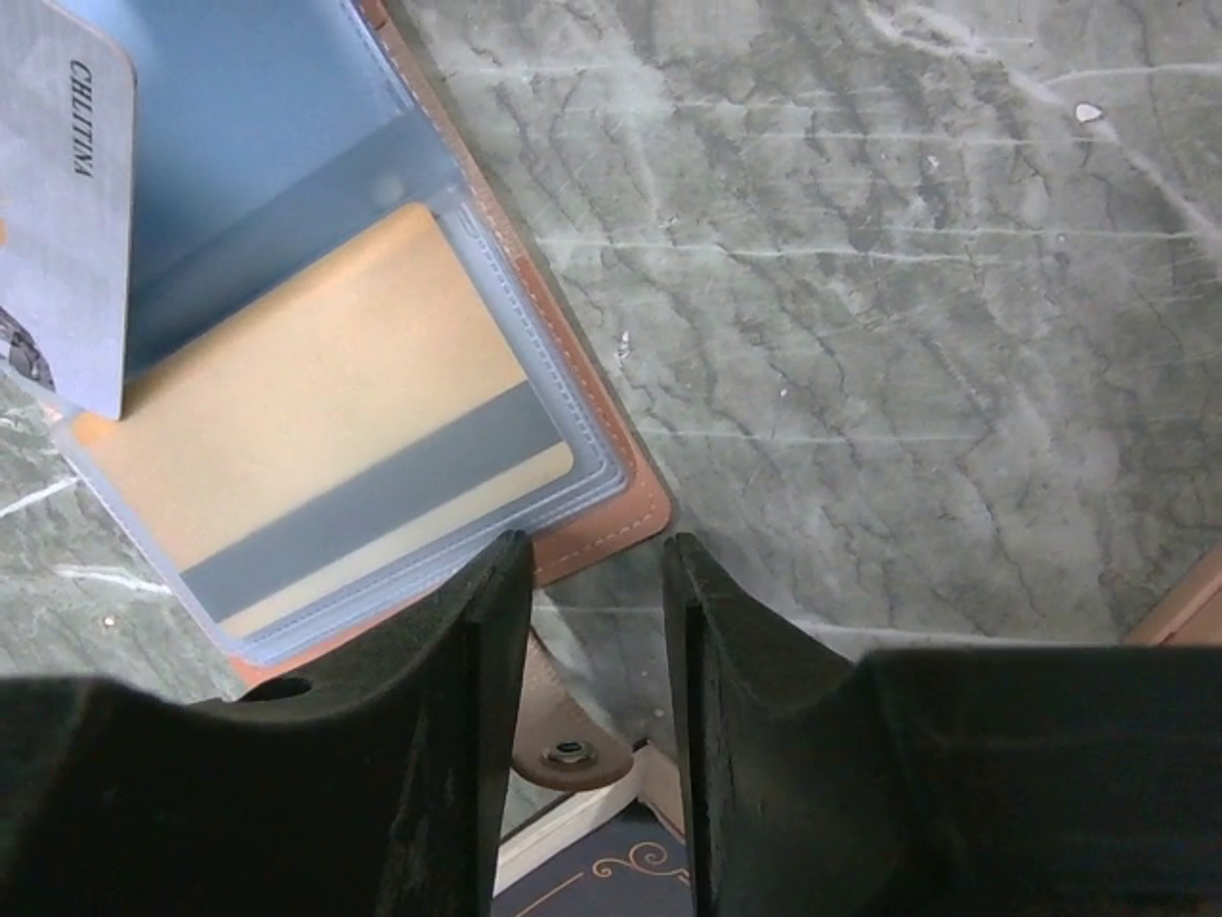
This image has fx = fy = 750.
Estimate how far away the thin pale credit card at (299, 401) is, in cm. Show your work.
Real span ≈ 5.4 cm
Edge pixels: (243, 311), (398, 558)
Span in the image = √((398 − 243)² + (558 − 311)²) = 292 px
Distance = focal length × real span ÷ span in the image = 750 × 5.4 ÷ 292 = 13.9 cm
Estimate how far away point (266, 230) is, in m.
0.13
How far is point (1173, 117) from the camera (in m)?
0.12
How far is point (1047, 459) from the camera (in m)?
0.14
